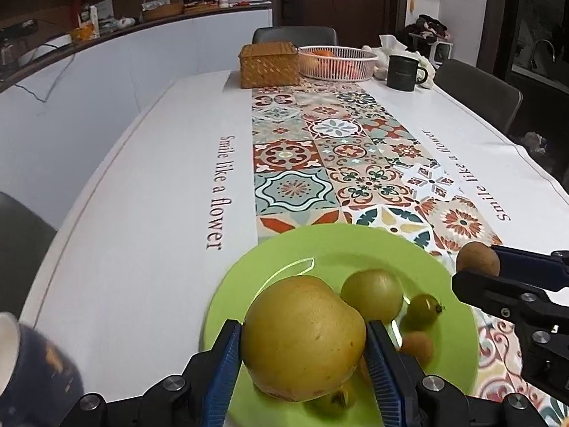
[request] Need depth of the green plate from the camera. (Unit: cm)
[reply] 26.0 cm
[request] The yellow pear — how wide is it in reality, in cm?
[reply] 4.5 cm
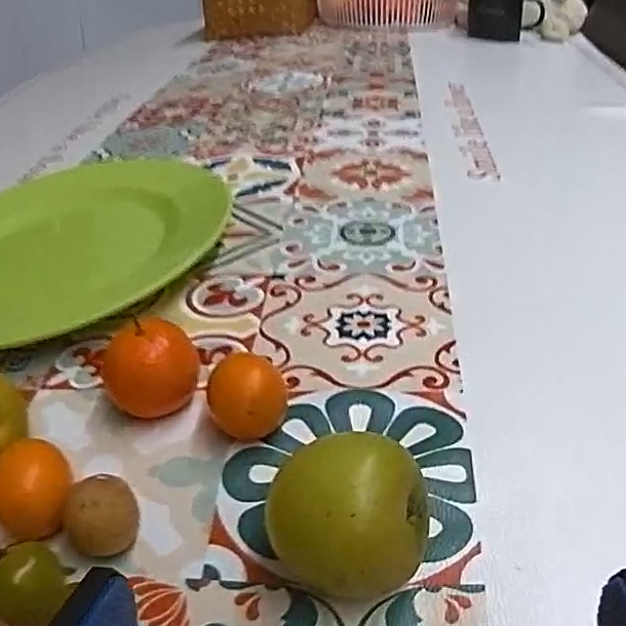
[request] Need depth of the brown round fruit from the camera. (Unit: cm)
[reply] 19.0 cm
[request] The green apple — how wide is it in reality, in cm?
[reply] 4.7 cm
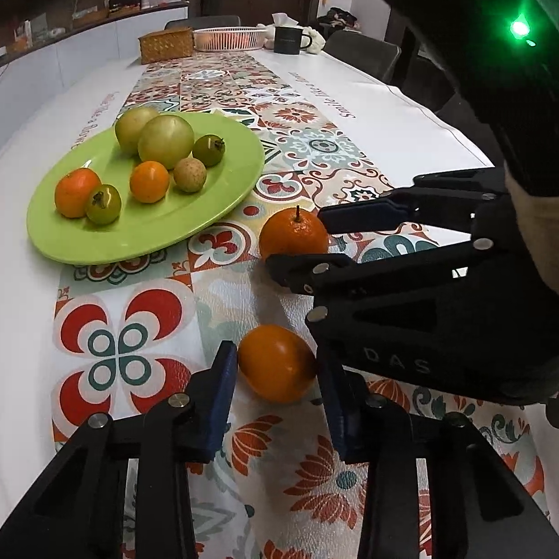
[request] Need depth of the stemmed mandarin from the camera. (Unit: cm)
[reply] 14.7 cm
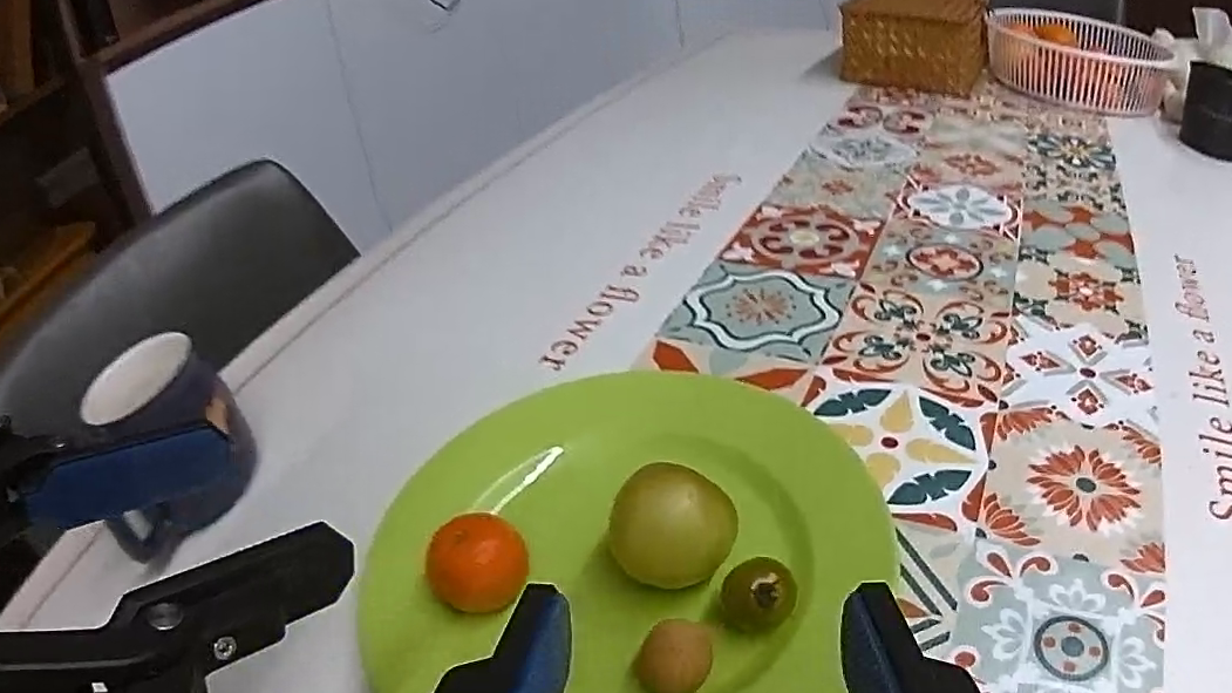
[request] Need depth of the green plate from the camera. (Unit: cm)
[reply] 33.4 cm
